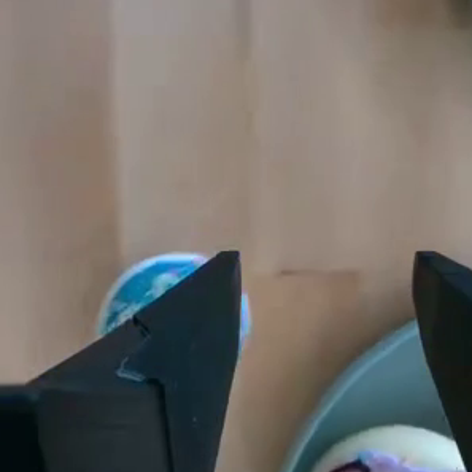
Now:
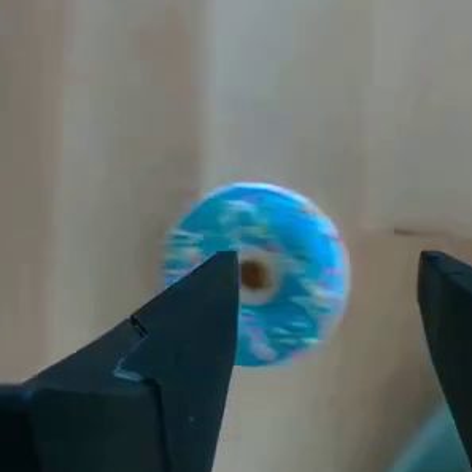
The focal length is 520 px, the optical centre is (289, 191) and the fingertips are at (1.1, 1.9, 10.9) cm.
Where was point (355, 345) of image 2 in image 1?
[255, 364]
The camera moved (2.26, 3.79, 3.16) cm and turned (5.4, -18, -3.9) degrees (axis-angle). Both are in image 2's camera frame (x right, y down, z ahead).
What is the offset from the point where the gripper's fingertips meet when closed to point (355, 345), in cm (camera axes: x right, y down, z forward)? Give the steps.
Match in image 1: (255, 364)
Lens distortion: small
With the camera's turn undone = (255, 364) rotated by (-5.4, 18, 3.9) degrees = (409, 429)
Shift in y = 429 - 345 = 84 px
Pixels from centre = 429 - 191 = 238 px
Depth = (focal length × move down - pixels from centre × move ahead) / shift = (520 × 3.79 - 238 × 3.16) / 84 = (1970.8 - 752.08) / 84 = 1218.72 / 84 = 14.5 cm
Right of the camera = (x - centre x) × depth / focal length = (355 - 289) × 14.5 / 520 = 1.8 cm
Down from the camera = (y - centre y) × depth / focal length = (345 - 191) × 14.5 / 520 = 4.3 cm
Offset = (right, down, depth) - fingertips = (1.8, 4.3, 14.5) - (1.1, 1.9, 10.9) = (0.7, 2.4, 3.6) cm
Between the fingers? no
